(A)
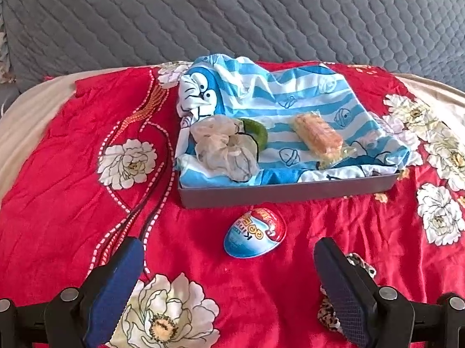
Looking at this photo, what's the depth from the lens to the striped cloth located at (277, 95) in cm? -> 43.5cm
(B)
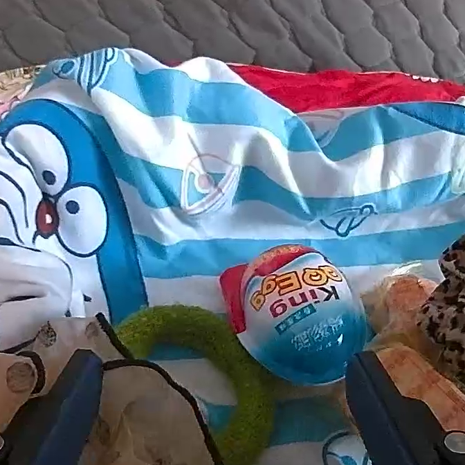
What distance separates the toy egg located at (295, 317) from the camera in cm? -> 15.1cm
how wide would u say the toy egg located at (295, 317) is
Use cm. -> 4.8cm
